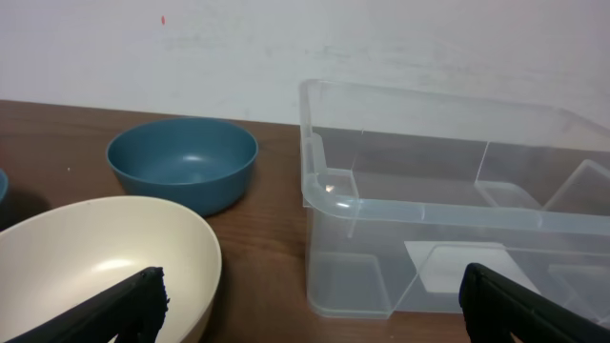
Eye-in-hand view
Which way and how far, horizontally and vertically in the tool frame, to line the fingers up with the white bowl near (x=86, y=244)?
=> left 19.5 cm / down 10.5 cm
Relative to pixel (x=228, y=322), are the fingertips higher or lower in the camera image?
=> higher
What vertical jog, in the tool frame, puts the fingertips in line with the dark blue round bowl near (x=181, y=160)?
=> down 10.2 cm
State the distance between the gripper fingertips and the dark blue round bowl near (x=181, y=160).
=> 38.1 cm
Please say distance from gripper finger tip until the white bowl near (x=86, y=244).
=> 26.4 cm
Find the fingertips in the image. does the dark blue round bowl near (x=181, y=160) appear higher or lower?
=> higher
